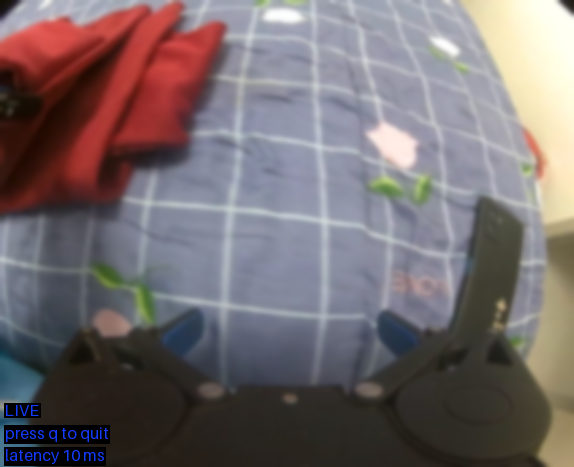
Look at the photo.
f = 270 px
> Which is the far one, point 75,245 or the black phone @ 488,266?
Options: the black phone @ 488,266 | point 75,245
the black phone @ 488,266
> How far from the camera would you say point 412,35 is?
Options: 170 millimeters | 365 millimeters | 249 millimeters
249 millimeters
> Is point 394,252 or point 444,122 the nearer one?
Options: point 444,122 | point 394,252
point 394,252
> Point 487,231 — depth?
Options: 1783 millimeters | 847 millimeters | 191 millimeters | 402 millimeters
191 millimeters
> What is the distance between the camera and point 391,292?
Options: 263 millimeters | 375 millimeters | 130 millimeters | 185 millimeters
185 millimeters
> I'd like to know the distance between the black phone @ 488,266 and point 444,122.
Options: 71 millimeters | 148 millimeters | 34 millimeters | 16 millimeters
148 millimeters
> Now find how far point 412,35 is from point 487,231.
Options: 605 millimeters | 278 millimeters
278 millimeters
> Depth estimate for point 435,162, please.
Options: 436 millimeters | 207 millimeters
207 millimeters
